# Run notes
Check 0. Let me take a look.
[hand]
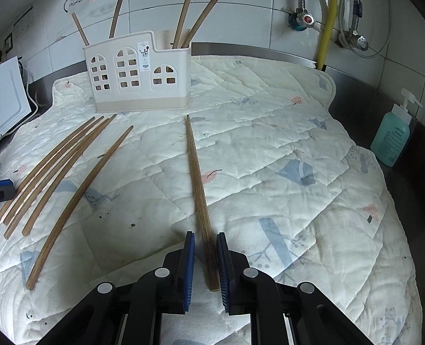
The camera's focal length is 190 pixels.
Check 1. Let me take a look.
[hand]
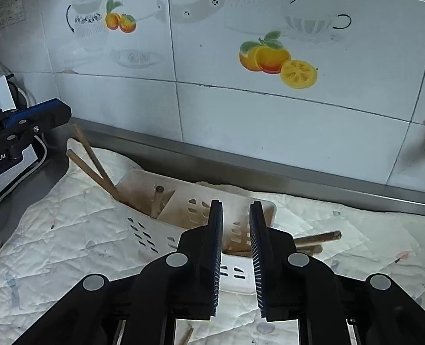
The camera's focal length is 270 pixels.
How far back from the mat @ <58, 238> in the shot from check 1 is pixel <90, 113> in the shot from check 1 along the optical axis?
8.1 cm.
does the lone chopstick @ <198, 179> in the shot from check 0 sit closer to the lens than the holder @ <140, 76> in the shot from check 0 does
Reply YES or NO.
YES.
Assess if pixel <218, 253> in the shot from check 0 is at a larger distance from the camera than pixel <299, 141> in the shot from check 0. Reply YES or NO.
NO.
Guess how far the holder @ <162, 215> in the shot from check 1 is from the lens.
31.4 cm.
